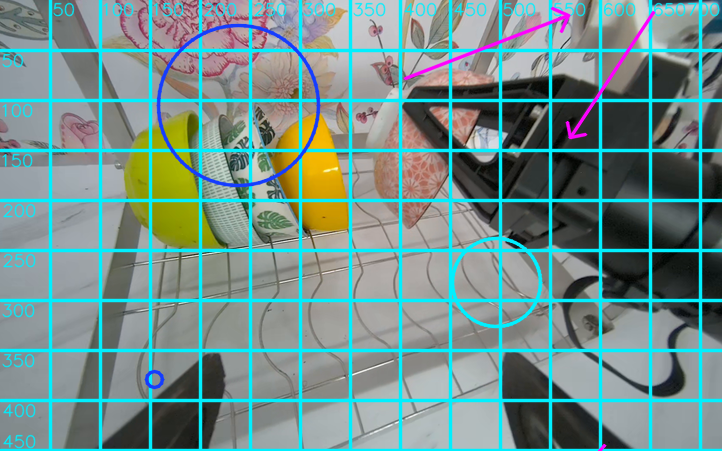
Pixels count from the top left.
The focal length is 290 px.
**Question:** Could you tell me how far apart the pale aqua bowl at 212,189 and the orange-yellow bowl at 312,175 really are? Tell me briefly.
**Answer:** roughly 0.074 metres

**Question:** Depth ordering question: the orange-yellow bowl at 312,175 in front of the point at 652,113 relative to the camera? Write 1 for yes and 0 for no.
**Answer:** 0

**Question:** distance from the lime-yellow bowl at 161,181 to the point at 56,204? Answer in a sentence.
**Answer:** That's roughly 0.222 metres.

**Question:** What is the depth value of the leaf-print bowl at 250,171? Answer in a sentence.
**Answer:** It's about 0.215 metres away.

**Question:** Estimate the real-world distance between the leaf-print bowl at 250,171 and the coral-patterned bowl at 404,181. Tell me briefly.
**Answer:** 0.117 metres

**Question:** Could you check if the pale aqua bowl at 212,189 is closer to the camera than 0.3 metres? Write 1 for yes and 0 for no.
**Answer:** 1

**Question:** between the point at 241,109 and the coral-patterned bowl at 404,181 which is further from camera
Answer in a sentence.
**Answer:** I'd go with the point at 241,109.

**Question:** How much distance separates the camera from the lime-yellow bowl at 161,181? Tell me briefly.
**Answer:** Roughly 0.199 metres from the viewpoint.

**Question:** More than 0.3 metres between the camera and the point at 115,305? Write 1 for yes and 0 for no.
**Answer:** 0

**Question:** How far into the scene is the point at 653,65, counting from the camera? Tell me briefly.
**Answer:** About 0.096 metres from the camera.

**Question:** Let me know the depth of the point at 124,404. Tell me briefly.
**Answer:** Approximately 0.218 metres.

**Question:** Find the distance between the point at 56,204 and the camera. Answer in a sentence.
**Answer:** I'd say 0.313 metres.

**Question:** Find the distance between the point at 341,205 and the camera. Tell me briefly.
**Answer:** Around 0.247 metres.

